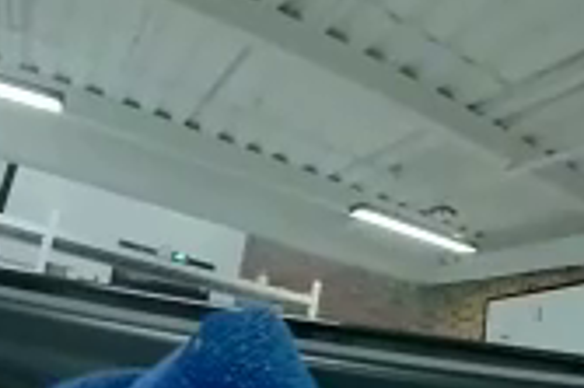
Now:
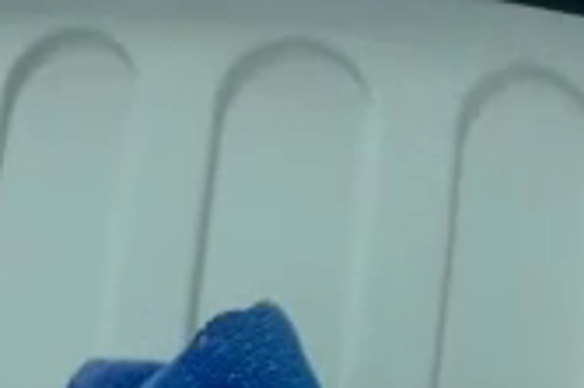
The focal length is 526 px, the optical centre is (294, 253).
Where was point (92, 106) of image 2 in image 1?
out of view
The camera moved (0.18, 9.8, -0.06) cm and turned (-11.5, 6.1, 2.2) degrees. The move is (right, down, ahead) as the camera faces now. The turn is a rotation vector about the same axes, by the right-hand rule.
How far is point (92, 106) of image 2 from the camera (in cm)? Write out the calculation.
In image 1: out of view, so can't triangulate
Depth by eye ≈ 12.9 cm
